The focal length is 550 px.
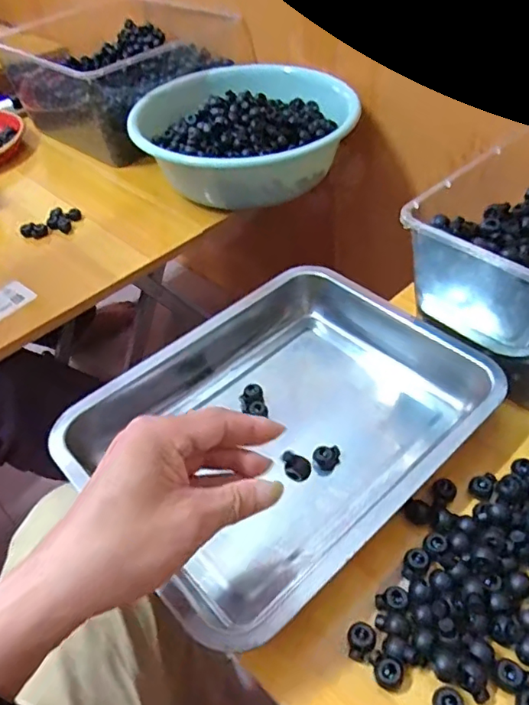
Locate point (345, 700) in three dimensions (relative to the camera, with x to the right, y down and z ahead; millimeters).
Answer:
(50, 214, 339)

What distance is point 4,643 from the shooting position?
0.788 ft

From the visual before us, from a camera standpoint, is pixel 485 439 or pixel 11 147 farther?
pixel 11 147

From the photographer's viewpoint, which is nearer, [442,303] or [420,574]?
[420,574]

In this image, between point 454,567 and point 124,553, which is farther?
point 454,567

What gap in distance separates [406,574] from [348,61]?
695 millimetres

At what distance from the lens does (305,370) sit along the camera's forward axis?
1.756ft

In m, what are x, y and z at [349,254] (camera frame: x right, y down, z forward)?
(0.147, -0.170, 0.952)

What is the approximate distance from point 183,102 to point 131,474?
0.67m

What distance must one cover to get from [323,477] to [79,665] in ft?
0.72

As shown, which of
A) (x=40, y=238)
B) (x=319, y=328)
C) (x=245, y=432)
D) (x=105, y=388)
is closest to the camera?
(x=245, y=432)

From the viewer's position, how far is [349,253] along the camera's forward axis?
95.1cm

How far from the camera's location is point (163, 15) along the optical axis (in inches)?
41.24

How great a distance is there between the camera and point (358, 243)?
3.036 feet

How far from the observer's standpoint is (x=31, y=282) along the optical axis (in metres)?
0.67

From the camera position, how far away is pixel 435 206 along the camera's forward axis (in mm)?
687

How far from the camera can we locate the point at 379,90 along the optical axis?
2.551 ft

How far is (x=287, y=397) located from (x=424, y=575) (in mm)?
196

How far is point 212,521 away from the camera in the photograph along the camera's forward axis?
28.0cm

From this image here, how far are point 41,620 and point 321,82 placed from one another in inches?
28.62

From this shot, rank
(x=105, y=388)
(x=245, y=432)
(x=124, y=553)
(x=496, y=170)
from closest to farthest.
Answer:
(x=124, y=553) → (x=245, y=432) → (x=105, y=388) → (x=496, y=170)

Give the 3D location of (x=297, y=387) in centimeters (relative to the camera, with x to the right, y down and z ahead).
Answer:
(3.1, 3.3, 52.1)

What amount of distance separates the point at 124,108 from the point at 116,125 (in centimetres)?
2.9
